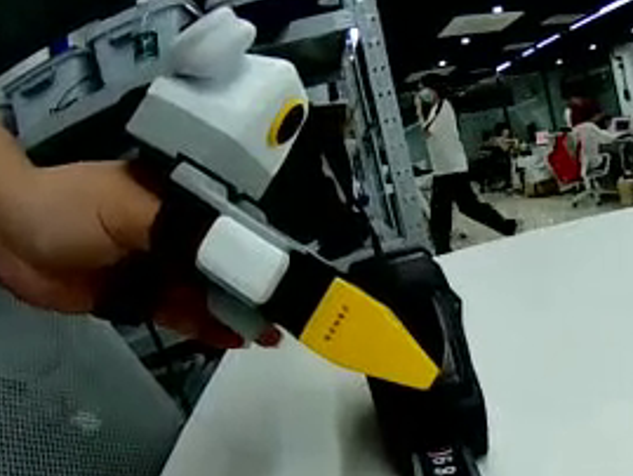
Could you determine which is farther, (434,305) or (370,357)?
(434,305)

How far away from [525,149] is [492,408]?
569.7 cm

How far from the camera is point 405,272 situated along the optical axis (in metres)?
0.209

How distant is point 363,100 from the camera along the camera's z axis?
157.6cm

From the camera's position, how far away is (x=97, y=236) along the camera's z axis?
8.12 inches

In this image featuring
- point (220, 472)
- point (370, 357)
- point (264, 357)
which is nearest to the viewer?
point (370, 357)

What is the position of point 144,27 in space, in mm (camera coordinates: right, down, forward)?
(-460, -521, 1113)

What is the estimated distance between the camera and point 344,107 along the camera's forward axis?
1277 mm

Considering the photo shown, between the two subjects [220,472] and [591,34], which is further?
[591,34]

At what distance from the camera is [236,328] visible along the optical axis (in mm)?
206

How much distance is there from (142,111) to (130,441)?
20.0 cm

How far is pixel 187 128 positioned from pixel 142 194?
32mm

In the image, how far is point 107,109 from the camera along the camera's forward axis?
107.4 centimetres

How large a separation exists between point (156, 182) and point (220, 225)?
4.6 centimetres

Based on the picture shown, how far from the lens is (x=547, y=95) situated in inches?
206.52

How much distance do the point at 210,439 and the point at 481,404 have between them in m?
0.189

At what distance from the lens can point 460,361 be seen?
0.187 meters

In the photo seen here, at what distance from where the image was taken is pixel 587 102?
4.912m

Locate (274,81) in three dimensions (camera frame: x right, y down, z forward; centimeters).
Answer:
(-2.2, -7.0, 21.7)

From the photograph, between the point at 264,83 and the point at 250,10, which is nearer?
the point at 264,83

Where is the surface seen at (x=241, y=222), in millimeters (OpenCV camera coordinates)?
(-29, -6, 187)

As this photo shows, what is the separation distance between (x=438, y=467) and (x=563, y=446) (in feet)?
0.184

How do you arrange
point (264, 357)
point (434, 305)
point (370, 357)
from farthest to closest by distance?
point (264, 357), point (434, 305), point (370, 357)
